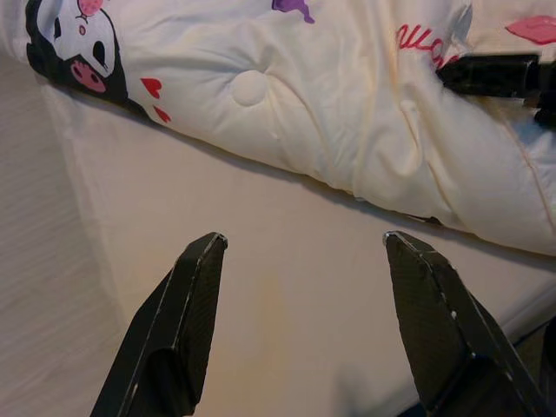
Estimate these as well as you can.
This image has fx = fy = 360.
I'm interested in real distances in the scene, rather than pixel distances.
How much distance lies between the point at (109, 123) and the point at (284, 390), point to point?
367 mm

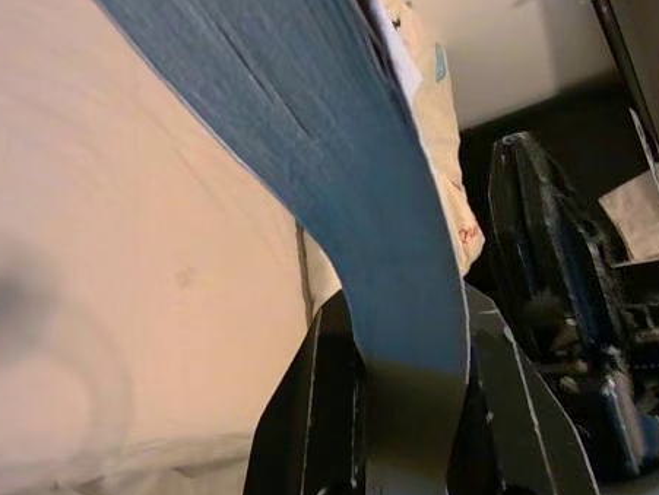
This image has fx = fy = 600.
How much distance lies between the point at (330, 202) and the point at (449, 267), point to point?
15 mm

